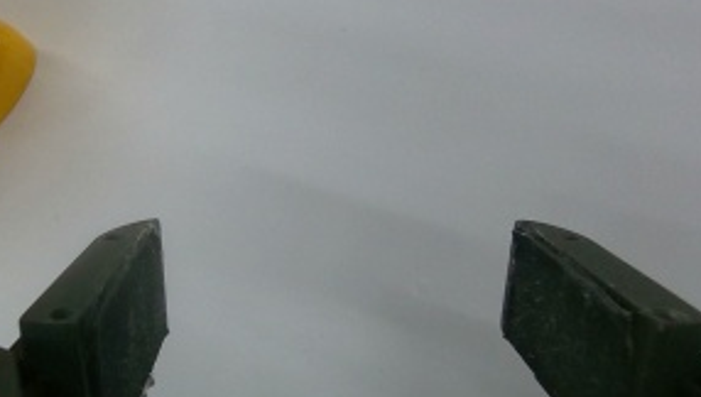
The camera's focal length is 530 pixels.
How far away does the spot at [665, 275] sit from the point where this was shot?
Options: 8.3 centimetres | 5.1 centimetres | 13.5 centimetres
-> 13.5 centimetres
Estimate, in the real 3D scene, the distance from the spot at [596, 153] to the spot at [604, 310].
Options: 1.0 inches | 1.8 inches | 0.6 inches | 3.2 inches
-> 3.2 inches
